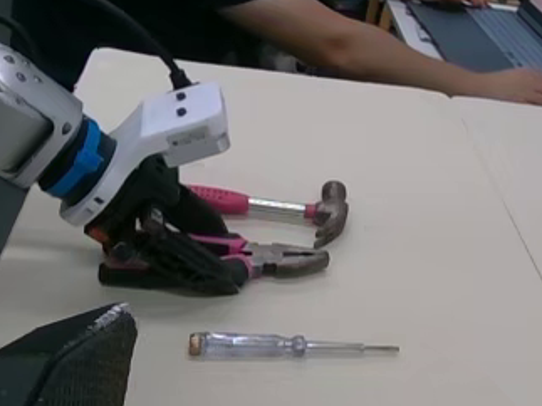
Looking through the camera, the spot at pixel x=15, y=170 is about 38.2 cm away.
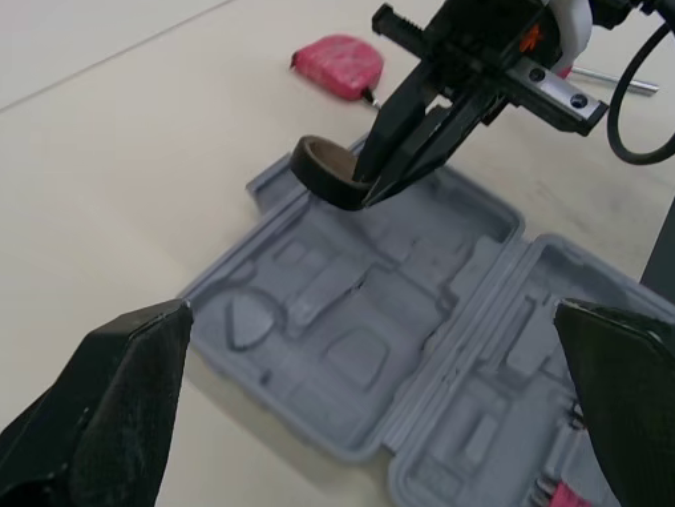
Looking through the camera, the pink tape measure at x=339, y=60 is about 40.7 cm away.
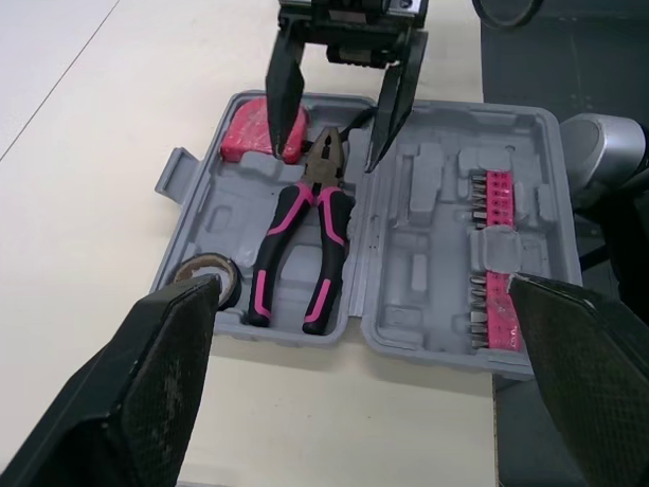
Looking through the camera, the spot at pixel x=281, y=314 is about 24.8 cm away.
